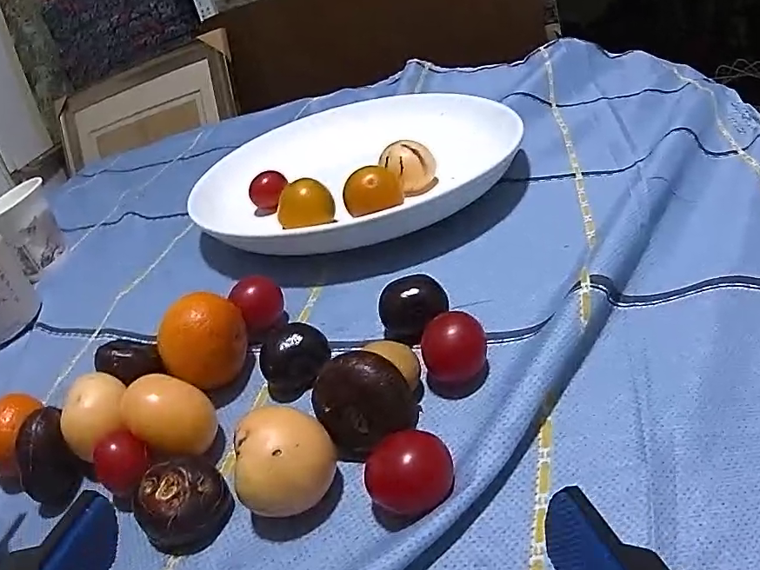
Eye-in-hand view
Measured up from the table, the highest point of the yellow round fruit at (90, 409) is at 1.5 inches.
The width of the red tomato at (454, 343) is 1.1 inches.
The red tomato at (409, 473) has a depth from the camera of 6.7 inches.
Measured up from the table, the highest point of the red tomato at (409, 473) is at 1.0 inches.
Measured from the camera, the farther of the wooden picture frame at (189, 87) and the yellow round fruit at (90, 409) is the wooden picture frame.
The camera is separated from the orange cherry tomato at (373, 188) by 12.2 inches.
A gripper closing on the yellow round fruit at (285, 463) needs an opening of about 1.4 inches.
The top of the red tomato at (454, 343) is 1.0 inches above the table.
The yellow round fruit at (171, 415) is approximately 1.2 inches in width.
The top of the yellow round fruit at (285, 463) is 1.4 inches above the table.
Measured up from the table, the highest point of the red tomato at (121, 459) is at 1.1 inches.
